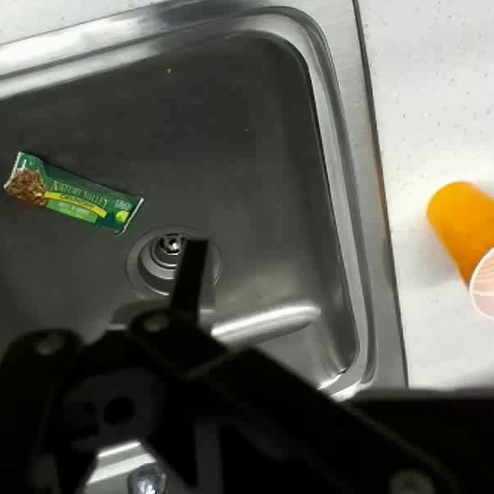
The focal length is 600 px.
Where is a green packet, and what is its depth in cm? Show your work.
Location: (41, 185)
Opposite edges: (12, 172), (131, 219)
Apparent span = sqrt((131 - 12)^2 + (219 - 172)^2) = 128 px
Physical span: about 13.3 cm
Depth = focal length * physical span / apparent span = 600 * 13.3 / 128 = 62.3 cm
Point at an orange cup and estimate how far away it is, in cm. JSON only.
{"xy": [491, 239], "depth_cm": 50.2}
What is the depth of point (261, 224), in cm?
71.8
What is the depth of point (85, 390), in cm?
10.3
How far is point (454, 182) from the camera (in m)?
0.583
